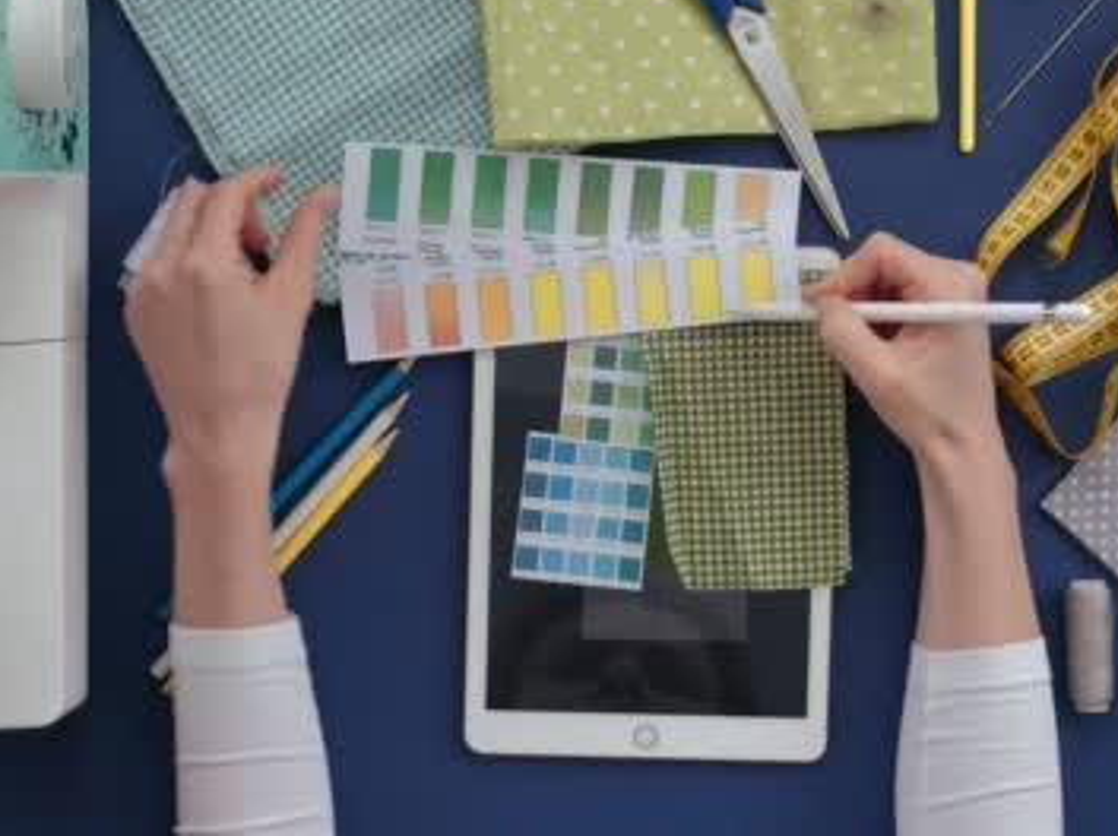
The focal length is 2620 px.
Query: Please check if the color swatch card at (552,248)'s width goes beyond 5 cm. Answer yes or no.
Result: yes
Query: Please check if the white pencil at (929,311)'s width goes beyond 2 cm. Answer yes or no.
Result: no
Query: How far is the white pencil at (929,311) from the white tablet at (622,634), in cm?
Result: 21.7 cm
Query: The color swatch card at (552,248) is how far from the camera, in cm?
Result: 122.3 cm
